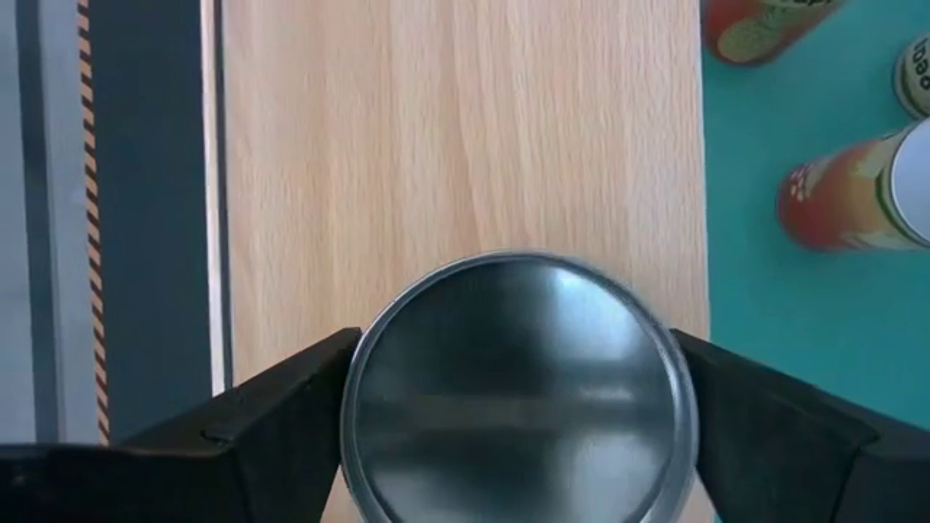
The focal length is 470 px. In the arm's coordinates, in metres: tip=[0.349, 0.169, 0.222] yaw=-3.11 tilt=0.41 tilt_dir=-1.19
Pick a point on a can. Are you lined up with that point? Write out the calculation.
Can: at (519, 390)
Where the gripper would land: (512, 348)
Offset right in the image ~ 0.002 m
Offset up in the image ~ -0.006 m
Image right, in the arm's axes = (cos(yaw), sin(yaw)) = (cos(-3.11), sin(-3.11)) = (-1.000, -0.032)
Image up, in the arm's axes = (-sin(yaw), cos(yaw)) = (0.032, -1.000)
Move = offset right * image right + offset up * image up = 0.002 * (-1.000, -0.032) + (-0.006) * (0.032, -1.000) = (-0.002, 0.006) m
Goal = tip + move = (0.349, 0.169) + (-0.002, 0.006) = (0.347, 0.175) m
Distance to move = sqrt((-0.002)**2 + 0.006**2) = 0.006 m
Lined up (within 0.02 m)? 0.006 < 0.02, so yes
